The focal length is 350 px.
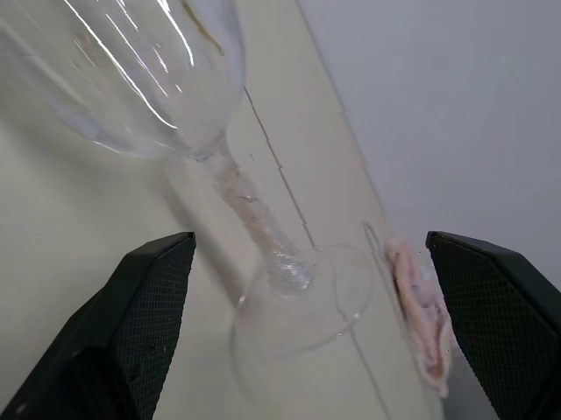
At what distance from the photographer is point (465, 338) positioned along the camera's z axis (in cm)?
8.1

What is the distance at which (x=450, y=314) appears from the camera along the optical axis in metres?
0.09

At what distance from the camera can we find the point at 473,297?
0.255 ft

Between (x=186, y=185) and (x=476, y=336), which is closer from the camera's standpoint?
(x=476, y=336)

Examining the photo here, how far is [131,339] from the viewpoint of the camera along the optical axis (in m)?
0.06

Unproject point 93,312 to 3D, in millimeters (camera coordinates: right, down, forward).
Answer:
(-32, 18, 61)

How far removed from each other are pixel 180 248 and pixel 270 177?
156mm

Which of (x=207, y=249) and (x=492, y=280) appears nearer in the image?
(x=492, y=280)

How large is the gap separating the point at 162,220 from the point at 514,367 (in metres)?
0.11

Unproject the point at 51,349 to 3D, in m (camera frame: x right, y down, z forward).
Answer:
(-0.037, 0.023, 0.056)

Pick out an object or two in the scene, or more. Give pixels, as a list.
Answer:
- stem (254,220)

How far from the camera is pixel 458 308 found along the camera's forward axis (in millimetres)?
85

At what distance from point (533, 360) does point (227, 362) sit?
0.371 ft

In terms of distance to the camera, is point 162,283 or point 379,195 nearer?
point 162,283

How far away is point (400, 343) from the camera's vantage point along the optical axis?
412mm

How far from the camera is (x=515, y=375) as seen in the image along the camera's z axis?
0.07 m

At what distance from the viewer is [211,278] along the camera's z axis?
0.15 m

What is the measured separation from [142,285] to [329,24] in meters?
0.60
